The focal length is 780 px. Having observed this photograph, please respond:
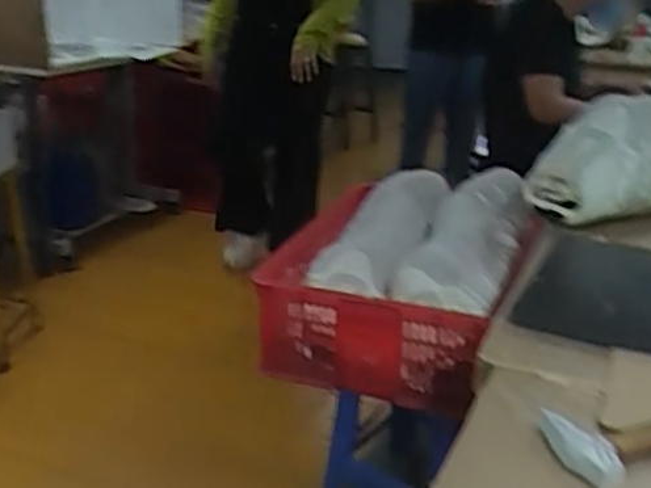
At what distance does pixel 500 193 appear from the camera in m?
1.609

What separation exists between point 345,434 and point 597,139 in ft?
2.911

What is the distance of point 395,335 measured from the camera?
1222 millimetres

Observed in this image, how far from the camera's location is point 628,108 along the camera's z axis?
128.7cm

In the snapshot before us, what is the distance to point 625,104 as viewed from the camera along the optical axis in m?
1.301

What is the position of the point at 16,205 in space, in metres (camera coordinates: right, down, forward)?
(-0.981, -0.123, 2.444)

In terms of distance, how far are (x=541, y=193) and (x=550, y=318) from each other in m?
0.394

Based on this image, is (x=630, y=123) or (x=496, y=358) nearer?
(x=496, y=358)

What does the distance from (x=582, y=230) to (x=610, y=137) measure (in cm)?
15.3

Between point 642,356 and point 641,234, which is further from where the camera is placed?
point 641,234

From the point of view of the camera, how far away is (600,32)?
214.3 cm

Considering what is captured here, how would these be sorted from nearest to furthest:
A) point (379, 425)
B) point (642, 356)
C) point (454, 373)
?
1. point (642, 356)
2. point (454, 373)
3. point (379, 425)

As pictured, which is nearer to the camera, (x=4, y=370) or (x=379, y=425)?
(x=379, y=425)

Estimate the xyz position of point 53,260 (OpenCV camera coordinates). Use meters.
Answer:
(-0.993, 0.060, 2.812)

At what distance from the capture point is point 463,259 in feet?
4.538

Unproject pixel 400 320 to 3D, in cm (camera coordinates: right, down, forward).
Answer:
(11.6, 11.8, 120.1)

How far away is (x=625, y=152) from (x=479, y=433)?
0.684 meters

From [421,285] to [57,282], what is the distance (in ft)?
5.762

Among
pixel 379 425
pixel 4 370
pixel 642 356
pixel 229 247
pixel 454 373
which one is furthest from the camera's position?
pixel 229 247

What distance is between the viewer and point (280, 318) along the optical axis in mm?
1271

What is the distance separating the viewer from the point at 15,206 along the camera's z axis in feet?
8.027

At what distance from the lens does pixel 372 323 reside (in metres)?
1.230

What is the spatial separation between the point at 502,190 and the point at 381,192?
257 mm
